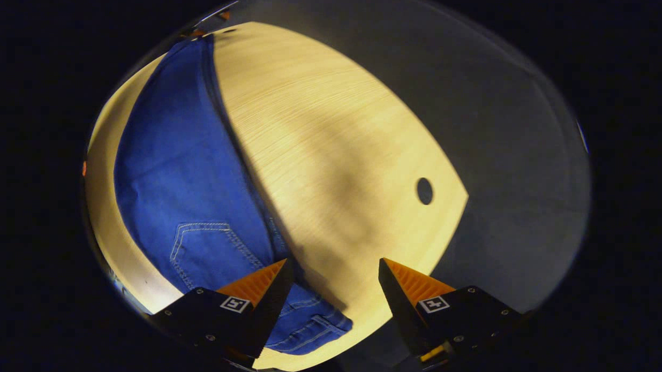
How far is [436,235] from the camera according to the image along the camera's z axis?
298mm

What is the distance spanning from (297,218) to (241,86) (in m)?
0.259

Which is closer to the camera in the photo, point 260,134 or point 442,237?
point 260,134

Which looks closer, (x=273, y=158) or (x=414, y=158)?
(x=273, y=158)

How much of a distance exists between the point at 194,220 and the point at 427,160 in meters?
0.418

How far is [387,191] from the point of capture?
27.1cm

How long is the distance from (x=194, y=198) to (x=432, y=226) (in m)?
0.411

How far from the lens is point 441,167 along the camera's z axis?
325 millimetres

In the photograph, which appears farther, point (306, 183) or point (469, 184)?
point (469, 184)

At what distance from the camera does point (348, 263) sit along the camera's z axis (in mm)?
228

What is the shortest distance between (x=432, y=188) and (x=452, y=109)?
189 mm

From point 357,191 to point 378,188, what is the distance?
4.1 cm

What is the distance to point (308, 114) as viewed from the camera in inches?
9.60

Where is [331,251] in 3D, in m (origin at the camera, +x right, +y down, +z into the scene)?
(0.000, 0.104, 0.221)

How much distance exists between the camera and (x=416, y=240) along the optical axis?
0.278m

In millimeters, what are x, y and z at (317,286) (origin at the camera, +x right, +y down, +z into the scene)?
(-20, 165, 209)

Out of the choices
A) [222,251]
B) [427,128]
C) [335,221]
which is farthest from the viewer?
[427,128]

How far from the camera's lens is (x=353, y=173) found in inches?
9.93

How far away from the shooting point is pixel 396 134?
299mm

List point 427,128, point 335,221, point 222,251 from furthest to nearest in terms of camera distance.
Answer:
point 427,128, point 335,221, point 222,251

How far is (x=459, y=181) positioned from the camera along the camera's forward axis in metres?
0.341

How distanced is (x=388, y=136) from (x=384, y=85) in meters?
0.151

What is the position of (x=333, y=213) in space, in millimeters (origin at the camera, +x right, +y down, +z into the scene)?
(3, 43, 230)
